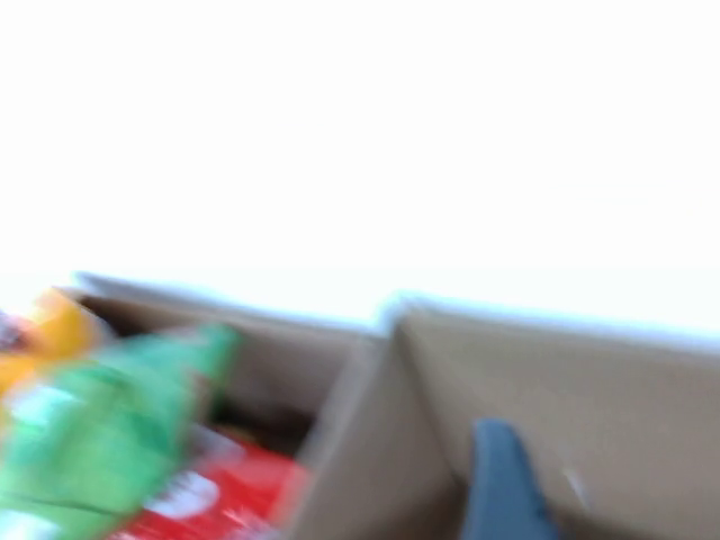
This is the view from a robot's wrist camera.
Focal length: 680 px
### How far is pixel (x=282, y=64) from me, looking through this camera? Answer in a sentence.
From where the picture was taken, pixel (x=282, y=64) is about 13.4 inches away.

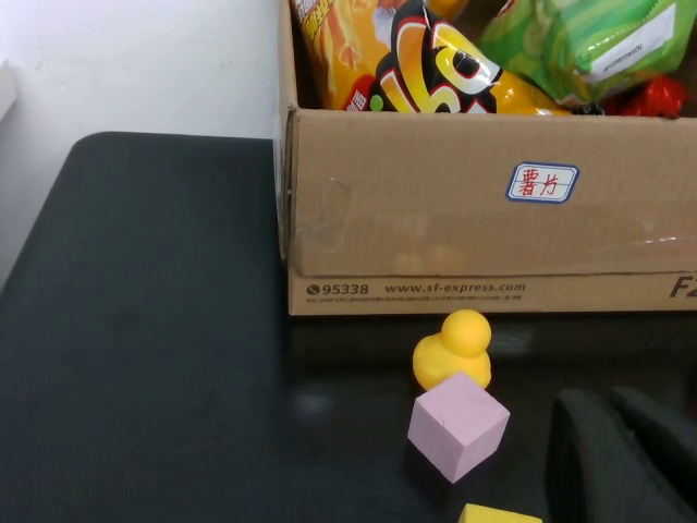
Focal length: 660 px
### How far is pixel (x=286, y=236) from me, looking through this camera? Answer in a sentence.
From where the picture was taken, pixel (x=286, y=236) is about 15.8 inches away.

